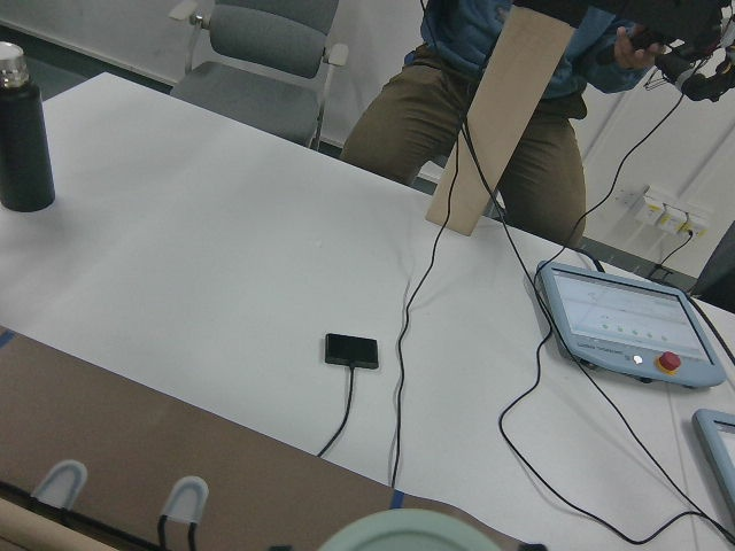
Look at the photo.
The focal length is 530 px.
pixel column 677, row 233 depth estimate ... 89 in
pixel column 633, row 443 depth estimate ... 30 in
pixel column 1, row 456 depth estimate ... 17 in
pixel column 512, row 311 depth estimate ... 35 in
pixel column 508, row 447 depth estimate ... 27 in
pixel column 610, row 162 depth estimate ... 88 in
distance camera to pixel column 170, row 299 ... 28 in
Distance (pixel column 677, row 233, pixel column 512, row 311) ... 70 in
